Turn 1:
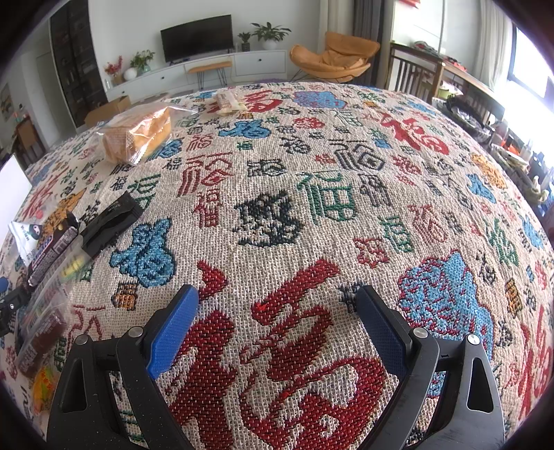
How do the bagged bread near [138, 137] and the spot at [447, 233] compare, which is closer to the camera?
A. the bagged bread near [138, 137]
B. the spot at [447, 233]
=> B
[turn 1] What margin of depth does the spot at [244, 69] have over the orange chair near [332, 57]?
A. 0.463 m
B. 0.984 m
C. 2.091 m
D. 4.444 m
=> A
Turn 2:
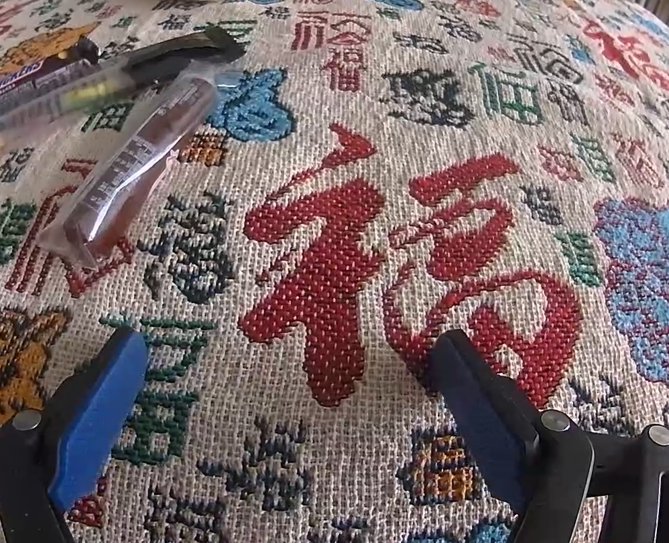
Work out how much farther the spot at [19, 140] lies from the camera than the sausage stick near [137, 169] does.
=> 0.024 m
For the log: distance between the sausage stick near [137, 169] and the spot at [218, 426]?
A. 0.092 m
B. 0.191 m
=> A
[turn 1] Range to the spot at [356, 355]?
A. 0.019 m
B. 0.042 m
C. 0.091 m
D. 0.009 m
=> C
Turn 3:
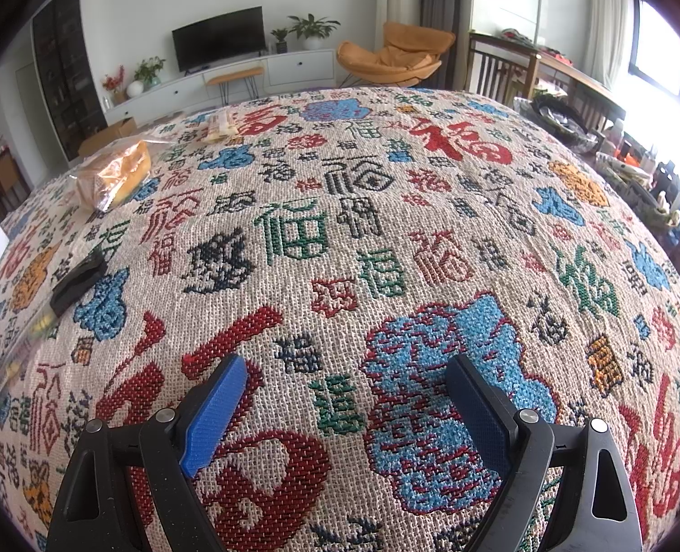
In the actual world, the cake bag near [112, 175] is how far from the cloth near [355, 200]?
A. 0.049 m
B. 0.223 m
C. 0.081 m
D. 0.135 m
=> B
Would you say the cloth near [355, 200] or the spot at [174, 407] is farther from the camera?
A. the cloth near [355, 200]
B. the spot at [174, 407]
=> A
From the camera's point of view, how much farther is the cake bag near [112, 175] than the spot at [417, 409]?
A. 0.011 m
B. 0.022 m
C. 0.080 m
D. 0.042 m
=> C
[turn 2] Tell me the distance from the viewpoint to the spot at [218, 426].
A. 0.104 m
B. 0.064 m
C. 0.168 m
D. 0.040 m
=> A
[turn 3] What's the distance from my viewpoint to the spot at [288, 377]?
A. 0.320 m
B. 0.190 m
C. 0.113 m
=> C
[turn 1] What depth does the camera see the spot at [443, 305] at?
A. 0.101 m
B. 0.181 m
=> A
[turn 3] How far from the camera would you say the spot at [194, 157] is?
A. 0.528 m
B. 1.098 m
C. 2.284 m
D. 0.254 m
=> D
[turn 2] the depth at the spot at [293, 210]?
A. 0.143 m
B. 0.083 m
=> A
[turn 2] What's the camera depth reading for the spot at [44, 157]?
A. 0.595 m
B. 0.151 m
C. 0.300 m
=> B
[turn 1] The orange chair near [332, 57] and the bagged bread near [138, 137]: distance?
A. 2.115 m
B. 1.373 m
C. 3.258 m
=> A
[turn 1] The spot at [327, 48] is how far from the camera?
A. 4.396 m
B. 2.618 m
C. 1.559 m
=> C
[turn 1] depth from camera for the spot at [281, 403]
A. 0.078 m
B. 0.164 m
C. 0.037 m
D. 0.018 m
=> A
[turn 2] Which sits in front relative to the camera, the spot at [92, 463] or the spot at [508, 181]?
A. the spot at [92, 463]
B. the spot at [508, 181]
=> A
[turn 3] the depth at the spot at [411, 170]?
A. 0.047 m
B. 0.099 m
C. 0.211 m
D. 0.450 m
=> C
